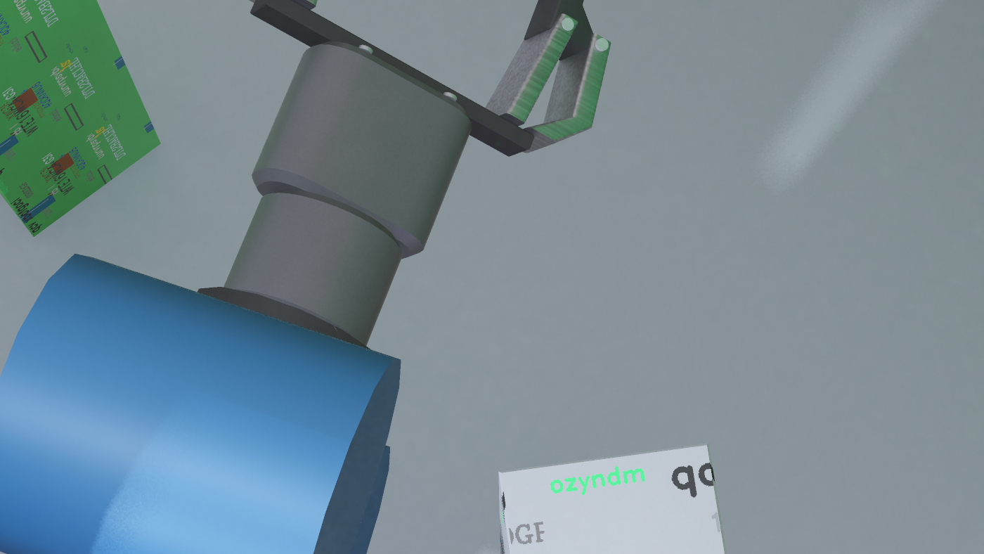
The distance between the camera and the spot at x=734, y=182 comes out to one hundred two centimetres.
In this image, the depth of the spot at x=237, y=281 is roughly seventy-seven centimetres.
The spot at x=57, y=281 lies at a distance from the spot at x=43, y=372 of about three centimetres.
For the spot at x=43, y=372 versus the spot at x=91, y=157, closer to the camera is the spot at x=43, y=372.
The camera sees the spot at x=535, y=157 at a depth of one hundred three centimetres.
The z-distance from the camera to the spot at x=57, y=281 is sixty-four centimetres.
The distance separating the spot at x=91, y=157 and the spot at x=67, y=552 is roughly thirty-eight centimetres.
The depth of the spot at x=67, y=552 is sixty-three centimetres.
